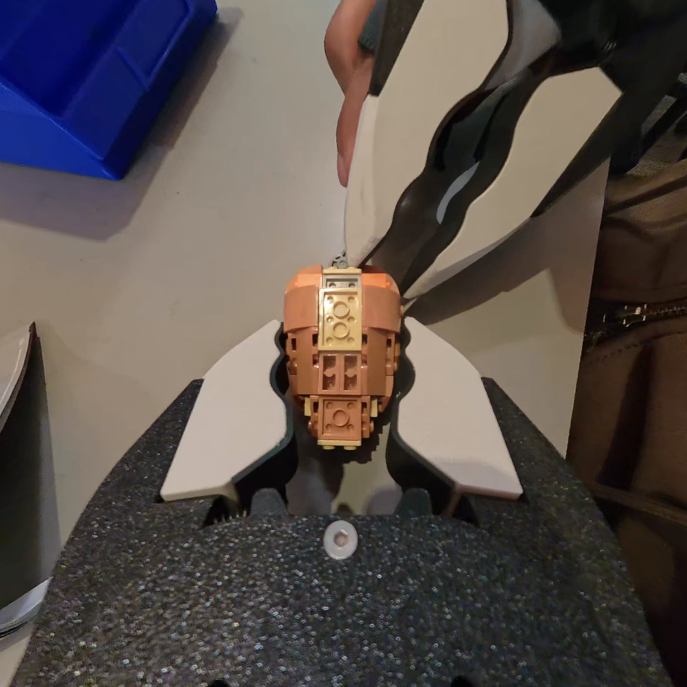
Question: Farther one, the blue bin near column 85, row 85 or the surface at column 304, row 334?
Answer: It's the blue bin near column 85, row 85.

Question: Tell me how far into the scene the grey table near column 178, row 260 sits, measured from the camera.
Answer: Roughly 183 millimetres from the viewpoint.

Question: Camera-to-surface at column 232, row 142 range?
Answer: Estimated at 205 millimetres.

